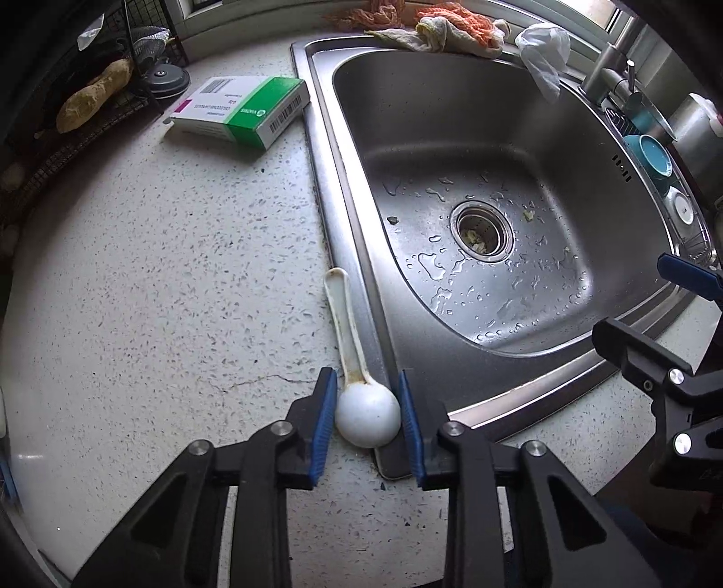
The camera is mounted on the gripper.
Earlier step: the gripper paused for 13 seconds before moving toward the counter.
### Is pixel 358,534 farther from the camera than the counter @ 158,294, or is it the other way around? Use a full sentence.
Of pixel 358,534 and the counter @ 158,294, the one sitting further away is the counter @ 158,294.

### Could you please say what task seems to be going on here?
The gripper seems to be picking up or putting down a white scoop-like utensil beside the sink.

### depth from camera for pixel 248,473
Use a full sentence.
The depth of pixel 248,473 is 53 mm.

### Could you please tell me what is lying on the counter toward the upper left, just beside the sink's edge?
It is a small white and green cardboard box with a barcode on it.

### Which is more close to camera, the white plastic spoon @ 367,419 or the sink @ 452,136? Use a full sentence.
Of the white plastic spoon @ 367,419 and the sink @ 452,136, the one in front from the camera's view is the white plastic spoon.

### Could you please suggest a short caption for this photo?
Gripper at a kitchen sink

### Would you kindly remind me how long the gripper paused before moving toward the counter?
The gripper paused for 13 seconds.

